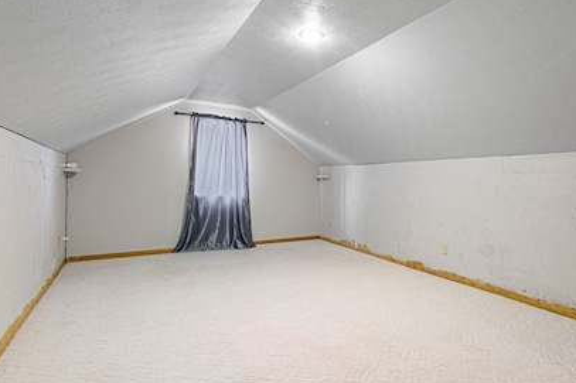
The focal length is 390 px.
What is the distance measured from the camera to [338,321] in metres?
2.63

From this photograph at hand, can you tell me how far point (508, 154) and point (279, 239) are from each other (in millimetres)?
3683

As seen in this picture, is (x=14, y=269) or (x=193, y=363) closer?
(x=193, y=363)

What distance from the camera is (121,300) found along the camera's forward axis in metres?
3.28

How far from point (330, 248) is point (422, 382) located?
3.65 meters

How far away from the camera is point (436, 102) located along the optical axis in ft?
9.20

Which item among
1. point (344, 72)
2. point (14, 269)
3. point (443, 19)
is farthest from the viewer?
point (344, 72)

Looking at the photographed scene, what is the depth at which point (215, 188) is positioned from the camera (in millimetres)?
5443

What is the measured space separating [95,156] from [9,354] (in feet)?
9.99

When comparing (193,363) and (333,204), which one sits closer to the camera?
(193,363)

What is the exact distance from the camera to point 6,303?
7.87 ft

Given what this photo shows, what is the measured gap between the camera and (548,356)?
1972mm

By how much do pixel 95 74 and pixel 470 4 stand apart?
1890mm

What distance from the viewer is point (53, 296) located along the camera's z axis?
3404 millimetres

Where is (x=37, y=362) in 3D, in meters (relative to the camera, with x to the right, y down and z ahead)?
(-1.26, 0.87, 2.21)

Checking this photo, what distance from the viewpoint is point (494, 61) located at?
2111 mm

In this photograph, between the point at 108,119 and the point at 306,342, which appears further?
the point at 108,119

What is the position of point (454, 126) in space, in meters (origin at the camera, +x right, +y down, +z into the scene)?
(1.36, -0.53, 2.96)

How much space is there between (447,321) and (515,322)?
1.47ft

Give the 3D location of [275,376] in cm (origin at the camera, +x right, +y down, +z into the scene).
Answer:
(-5, 89, 194)

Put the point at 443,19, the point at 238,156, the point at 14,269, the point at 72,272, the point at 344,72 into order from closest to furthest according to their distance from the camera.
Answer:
the point at 443,19
the point at 14,269
the point at 344,72
the point at 72,272
the point at 238,156

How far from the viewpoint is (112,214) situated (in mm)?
4997

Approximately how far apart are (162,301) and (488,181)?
9.40ft
